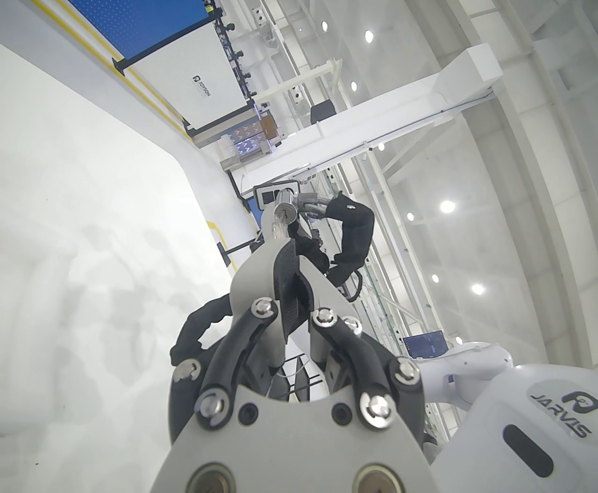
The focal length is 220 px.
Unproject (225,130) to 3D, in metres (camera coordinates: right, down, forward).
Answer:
(-1.033, -1.860, 3.232)

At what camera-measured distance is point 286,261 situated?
0.394ft

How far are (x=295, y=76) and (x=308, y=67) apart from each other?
0.64 metres

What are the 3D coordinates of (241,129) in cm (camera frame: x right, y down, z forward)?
(-86.6, -204.2, 351.6)

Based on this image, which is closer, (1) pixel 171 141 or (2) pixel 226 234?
(1) pixel 171 141

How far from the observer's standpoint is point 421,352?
3709mm

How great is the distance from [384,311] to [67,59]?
633.4 centimetres

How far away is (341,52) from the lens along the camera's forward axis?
4611 mm

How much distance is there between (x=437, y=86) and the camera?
3.15 metres

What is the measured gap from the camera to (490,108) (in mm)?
3066

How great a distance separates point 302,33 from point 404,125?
143.92 inches

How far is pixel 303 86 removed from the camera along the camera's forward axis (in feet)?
15.35

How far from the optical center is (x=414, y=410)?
62 millimetres

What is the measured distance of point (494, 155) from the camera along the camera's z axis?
10.632ft

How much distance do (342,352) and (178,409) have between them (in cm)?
5.5

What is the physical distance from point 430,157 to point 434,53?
1.63 meters

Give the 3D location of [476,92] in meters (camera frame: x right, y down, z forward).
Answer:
(2.367, -2.151, 2.700)

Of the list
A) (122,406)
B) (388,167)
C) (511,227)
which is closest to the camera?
(122,406)

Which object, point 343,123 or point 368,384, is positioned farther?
point 343,123

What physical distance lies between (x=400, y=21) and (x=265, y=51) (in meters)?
2.69

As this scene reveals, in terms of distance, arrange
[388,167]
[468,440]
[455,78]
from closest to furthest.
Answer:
1. [468,440]
2. [455,78]
3. [388,167]

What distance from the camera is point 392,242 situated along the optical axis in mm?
5074

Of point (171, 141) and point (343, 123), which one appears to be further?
point (343, 123)
